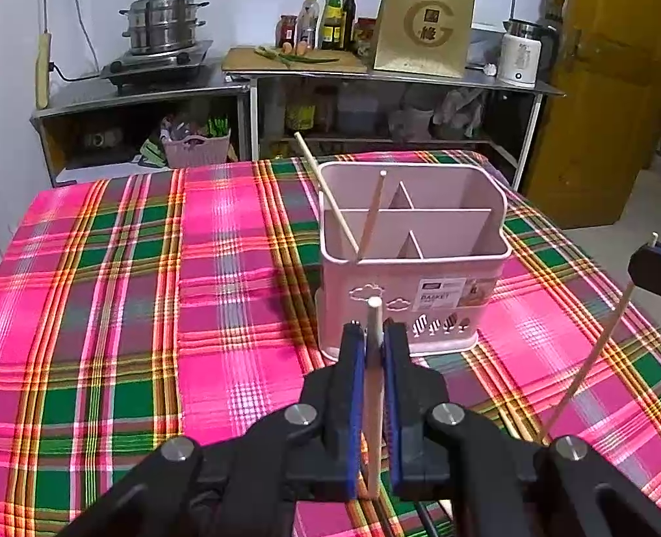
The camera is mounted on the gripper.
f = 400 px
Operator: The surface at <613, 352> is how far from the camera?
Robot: 33.7 cm
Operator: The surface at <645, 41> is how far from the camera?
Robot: 114.6 cm
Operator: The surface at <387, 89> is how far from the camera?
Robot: 146.0 cm
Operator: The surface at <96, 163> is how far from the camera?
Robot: 118.3 cm
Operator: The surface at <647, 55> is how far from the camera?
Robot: 119.2 cm
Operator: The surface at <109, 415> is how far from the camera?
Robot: 27.9 cm
